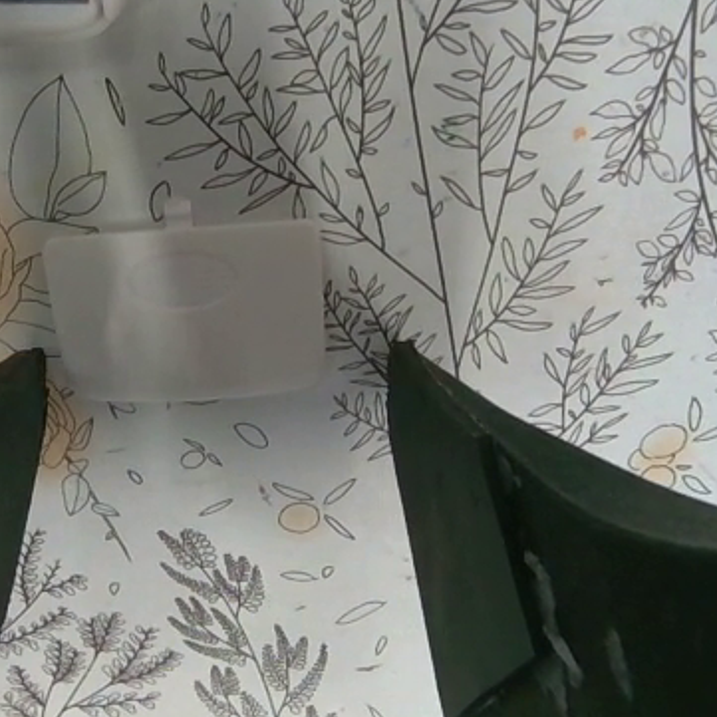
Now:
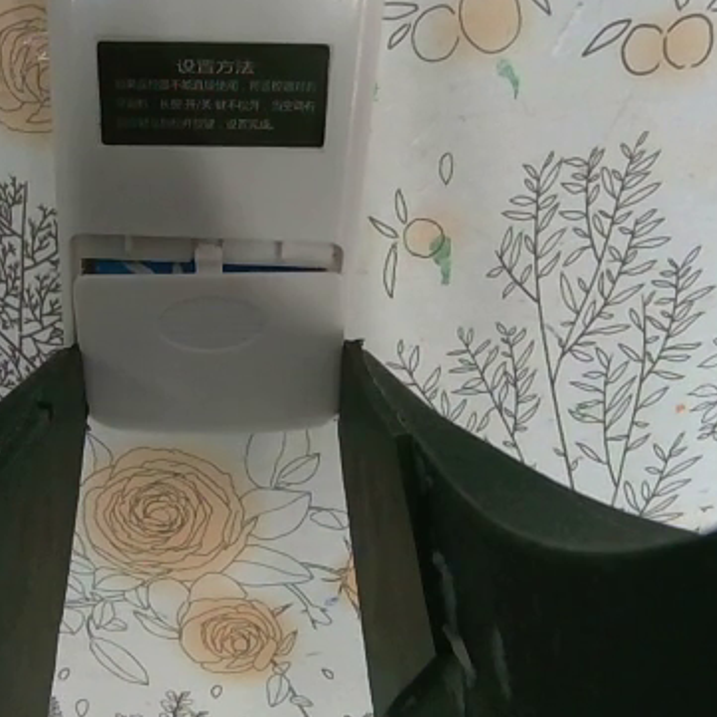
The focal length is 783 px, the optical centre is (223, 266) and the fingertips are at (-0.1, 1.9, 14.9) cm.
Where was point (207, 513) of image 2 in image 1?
out of view
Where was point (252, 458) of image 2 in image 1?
[20, 177]
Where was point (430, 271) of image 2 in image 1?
out of view
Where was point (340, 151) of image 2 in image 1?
out of view
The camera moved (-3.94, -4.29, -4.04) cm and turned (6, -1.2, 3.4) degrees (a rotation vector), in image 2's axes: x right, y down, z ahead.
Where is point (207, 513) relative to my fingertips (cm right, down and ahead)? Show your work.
Match in image 1: out of view, so can't triangulate
Depth ≈ 18.2 cm
Right of the camera = (x - centre x) × depth / focal length = (207 - 223) × 18.2 / 783 = -0.4 cm
Down from the camera = (y - centre y) × depth / focal length = (513 - 266) × 18.2 / 783 = 5.7 cm
Offset = (right, down, depth) - fingertips = (-0.4, 5.7, 18.2) - (-0.1, 1.9, 14.9) = (-0.3, 3.8, 3.3) cm
Between the fingers? no
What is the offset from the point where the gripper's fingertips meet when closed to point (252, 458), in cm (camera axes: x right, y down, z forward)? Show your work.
Match in image 1: (20, 177)
Lens distortion: small
With the camera's turn undone = (20, 177) rotated by (-6, 1.2, -3.4) degrees = (36, 271)
Parallax in x = 36 - 252 = -216 px
Pixels from centre = 36 - 223 = -187 px
Depth = (focal length × move right - pixels from centre × move ahead) / parallax = (783 × (-3.94) - (-187) × (-4.04)) / (-216) = (-3085.02 - 755.48) / (-216) = -3840.5 / (-216) = 17.8 cm
Right of the camera = (x - centre x) × depth / focal length = (252 - 223) × 17.8 / 783 = 0.7 cm
Down from the camera = (y - centre y) × depth / focal length = (458 - 266) × 17.8 / 783 = 4.4 cm
Offset = (right, down, depth) - fingertips = (0.7, 4.4, 17.8) - (-0.1, 1.9, 14.9) = (0.8, 2.5, 2.9) cm
Between the fingers? no
